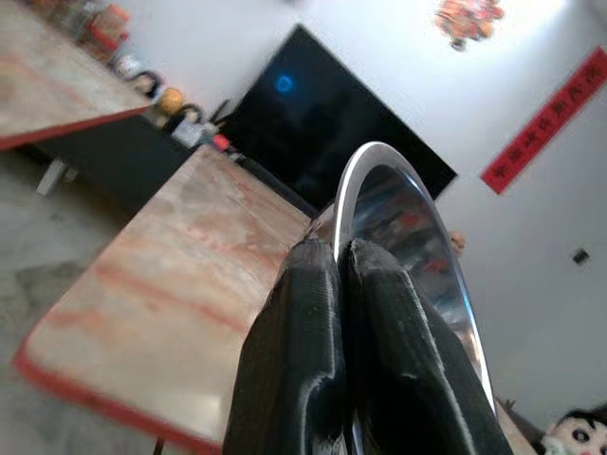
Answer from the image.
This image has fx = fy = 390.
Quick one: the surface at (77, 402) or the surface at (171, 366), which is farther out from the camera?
surface at (171, 366)
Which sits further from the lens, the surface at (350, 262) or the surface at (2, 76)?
surface at (2, 76)
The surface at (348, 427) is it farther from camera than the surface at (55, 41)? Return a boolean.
False
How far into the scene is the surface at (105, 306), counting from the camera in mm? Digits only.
286
